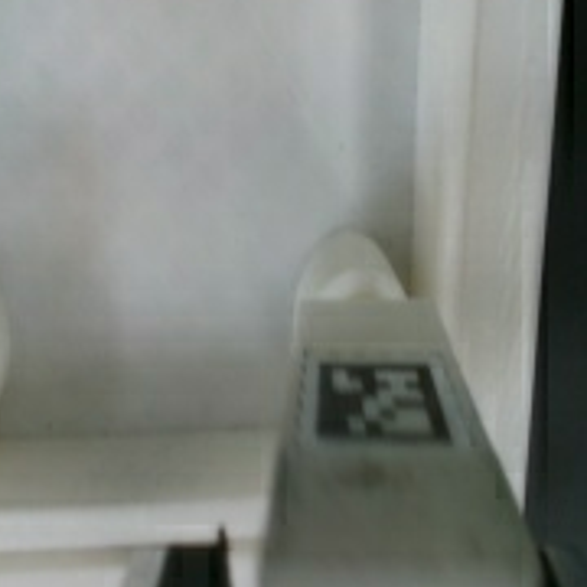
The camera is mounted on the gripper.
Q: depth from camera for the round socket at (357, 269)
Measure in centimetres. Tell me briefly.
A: Maybe 13.2 centimetres.
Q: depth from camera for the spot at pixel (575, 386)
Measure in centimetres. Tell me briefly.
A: Maybe 16.7 centimetres.
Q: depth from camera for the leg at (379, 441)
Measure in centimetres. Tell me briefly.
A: Maybe 8.0 centimetres.
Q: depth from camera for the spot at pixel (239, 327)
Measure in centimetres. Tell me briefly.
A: Maybe 15.8 centimetres.
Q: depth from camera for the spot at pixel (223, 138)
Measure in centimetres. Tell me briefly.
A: Maybe 14.9 centimetres.
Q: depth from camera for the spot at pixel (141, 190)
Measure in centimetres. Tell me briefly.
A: Maybe 15.1 centimetres.
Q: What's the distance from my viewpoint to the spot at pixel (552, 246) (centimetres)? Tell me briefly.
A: Roughly 15.9 centimetres.
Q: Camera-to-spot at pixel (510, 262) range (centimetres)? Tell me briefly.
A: It's about 13.1 centimetres away.
